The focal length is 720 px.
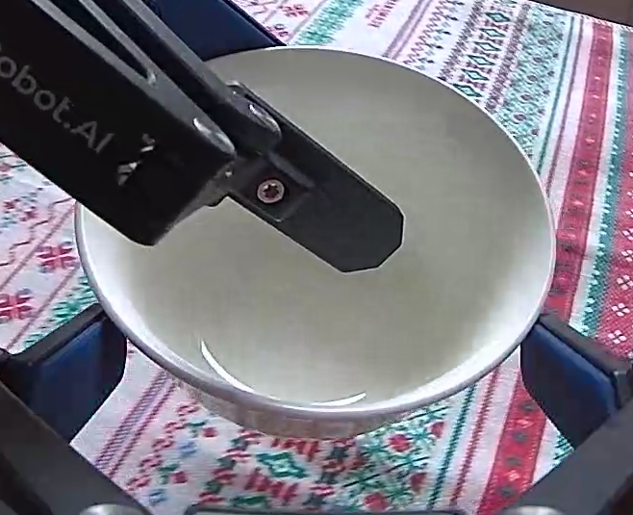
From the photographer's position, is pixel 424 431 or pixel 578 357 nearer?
pixel 578 357

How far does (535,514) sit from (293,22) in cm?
38.1

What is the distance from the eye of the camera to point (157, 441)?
22.2 cm

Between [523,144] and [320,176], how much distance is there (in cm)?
23.3

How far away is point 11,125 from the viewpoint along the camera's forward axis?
0.289 ft

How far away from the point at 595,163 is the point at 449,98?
185 millimetres

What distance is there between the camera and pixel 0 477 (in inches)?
2.78

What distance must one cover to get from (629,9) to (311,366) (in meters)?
0.957

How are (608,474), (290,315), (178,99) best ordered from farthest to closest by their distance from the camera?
(290,315)
(178,99)
(608,474)

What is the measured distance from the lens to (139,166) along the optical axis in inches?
3.70

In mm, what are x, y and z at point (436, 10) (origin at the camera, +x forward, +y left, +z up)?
(425, -75, 153)

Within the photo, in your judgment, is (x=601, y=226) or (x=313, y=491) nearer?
(x=313, y=491)

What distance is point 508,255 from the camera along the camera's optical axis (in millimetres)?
157

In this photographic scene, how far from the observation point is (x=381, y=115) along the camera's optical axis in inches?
7.08

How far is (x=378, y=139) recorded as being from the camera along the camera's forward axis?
181mm

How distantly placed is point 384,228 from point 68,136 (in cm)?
6.6

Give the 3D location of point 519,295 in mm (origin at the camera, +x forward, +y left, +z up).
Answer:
(145, -42, -8)

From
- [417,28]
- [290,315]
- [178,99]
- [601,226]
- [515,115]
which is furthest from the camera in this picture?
[417,28]

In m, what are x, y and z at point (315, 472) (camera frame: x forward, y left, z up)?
(0.218, 0.001, -0.067)

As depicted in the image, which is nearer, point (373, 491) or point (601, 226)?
point (373, 491)

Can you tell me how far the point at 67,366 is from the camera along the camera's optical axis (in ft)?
0.366

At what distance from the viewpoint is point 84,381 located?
0.118 metres
